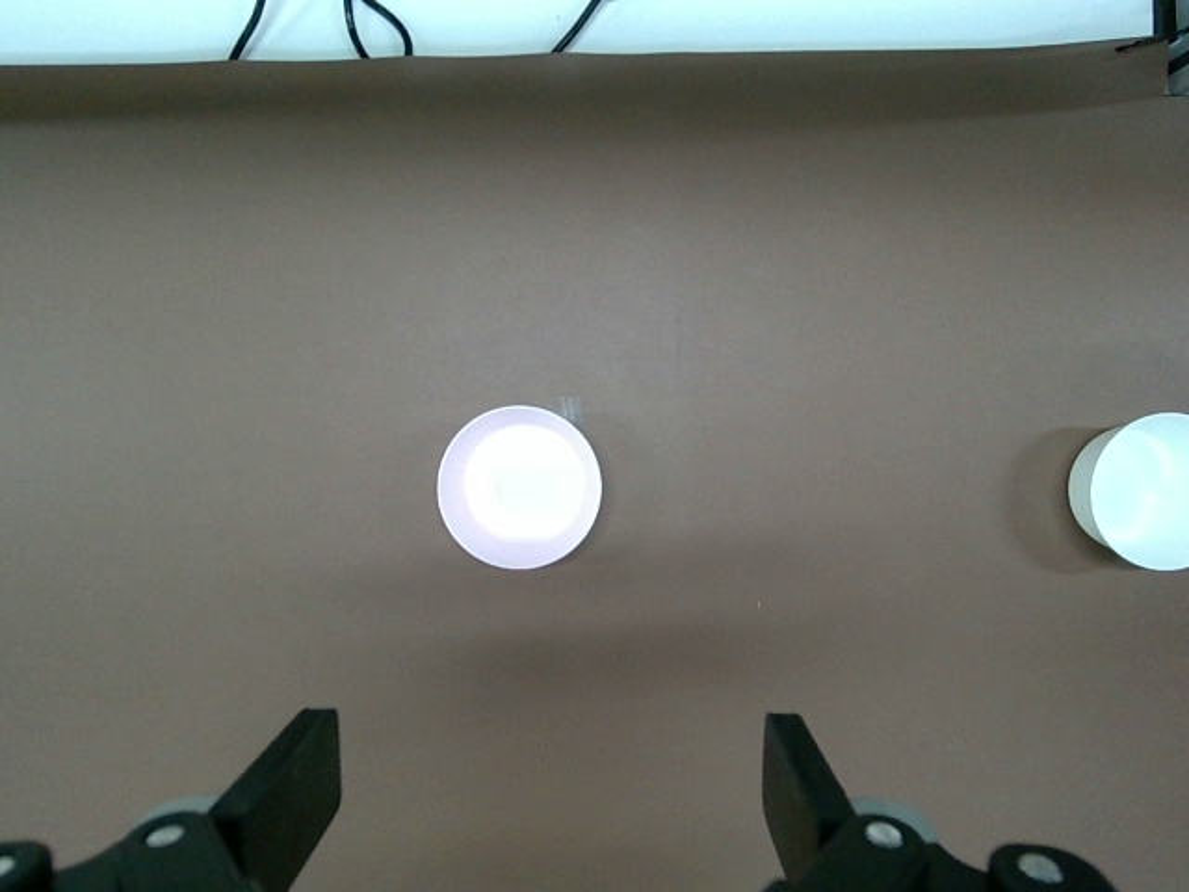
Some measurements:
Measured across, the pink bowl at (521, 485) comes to 13cm.
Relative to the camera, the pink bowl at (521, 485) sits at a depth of 57cm.
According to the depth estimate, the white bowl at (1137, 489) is 54cm from the camera.
